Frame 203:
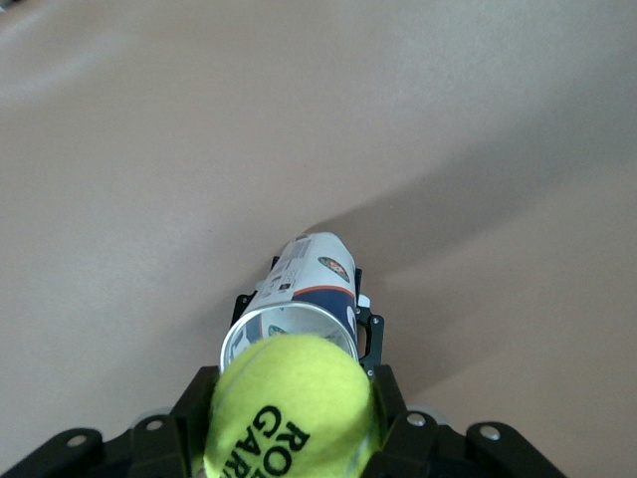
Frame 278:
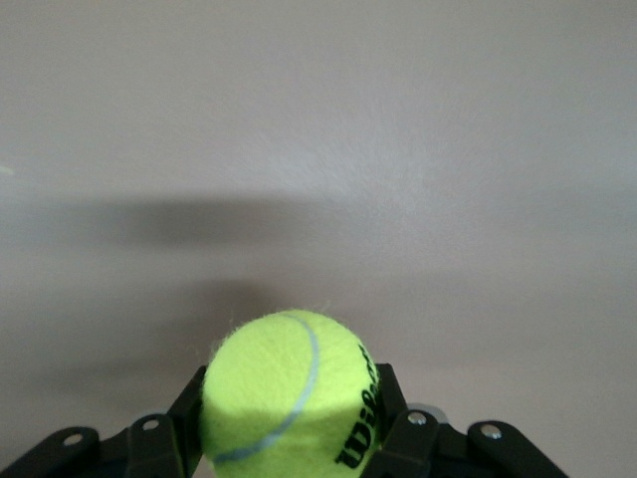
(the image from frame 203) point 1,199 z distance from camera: 41cm
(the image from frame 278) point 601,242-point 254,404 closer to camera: point 254,404
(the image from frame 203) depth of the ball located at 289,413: 12cm
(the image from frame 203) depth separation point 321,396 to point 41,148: 27cm
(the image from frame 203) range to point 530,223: 38cm
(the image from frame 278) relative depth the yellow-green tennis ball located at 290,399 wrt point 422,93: -12cm
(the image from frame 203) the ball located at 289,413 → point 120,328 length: 39cm
